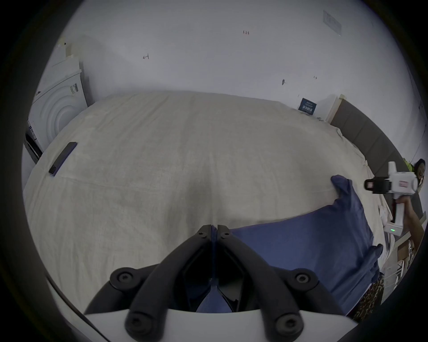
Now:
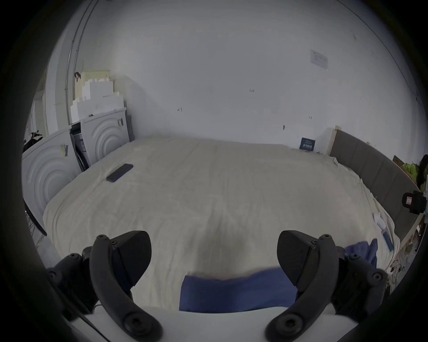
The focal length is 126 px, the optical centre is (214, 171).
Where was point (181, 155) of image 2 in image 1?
[141, 113]
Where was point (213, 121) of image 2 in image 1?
[191, 67]
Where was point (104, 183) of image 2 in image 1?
[46, 180]
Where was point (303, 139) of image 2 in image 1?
[303, 100]
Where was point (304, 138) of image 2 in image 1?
[305, 99]
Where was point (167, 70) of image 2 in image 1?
[132, 14]
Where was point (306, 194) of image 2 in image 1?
[325, 177]
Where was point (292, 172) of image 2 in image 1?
[303, 140]
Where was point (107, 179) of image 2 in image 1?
[49, 172]
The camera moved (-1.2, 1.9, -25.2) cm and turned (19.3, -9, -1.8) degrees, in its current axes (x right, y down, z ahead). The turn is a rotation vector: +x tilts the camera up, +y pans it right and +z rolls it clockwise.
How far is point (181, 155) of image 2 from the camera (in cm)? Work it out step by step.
Same point in image 1: (141, 113)
Lens distortion: too large to triangulate
Estimated depth: about 78.0 cm
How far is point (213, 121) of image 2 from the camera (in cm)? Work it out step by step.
Same point in image 1: (191, 67)
Lens distortion: too large to triangulate
Estimated depth: about 110.6 cm
